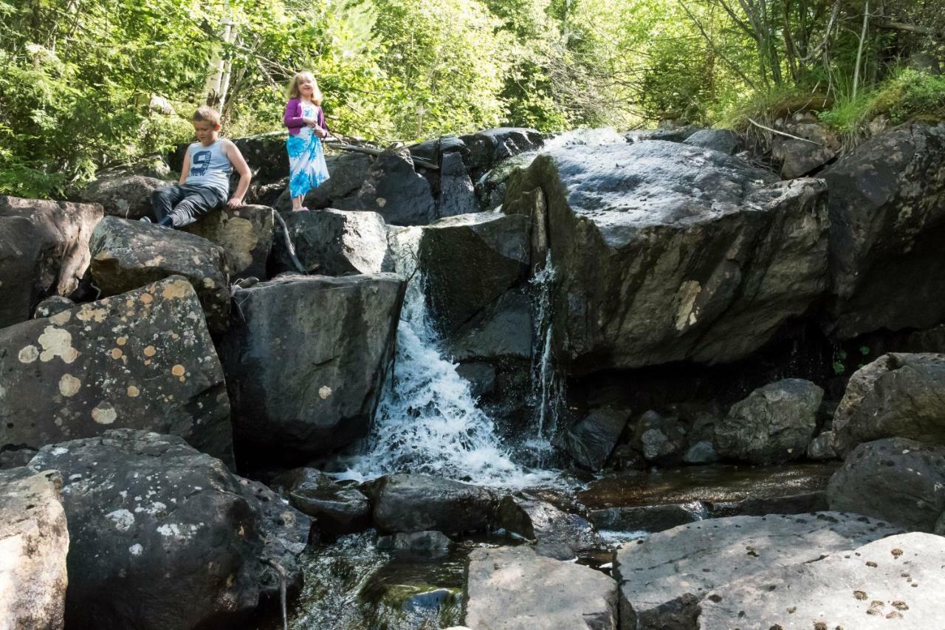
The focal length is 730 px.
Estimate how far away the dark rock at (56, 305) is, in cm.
544.1
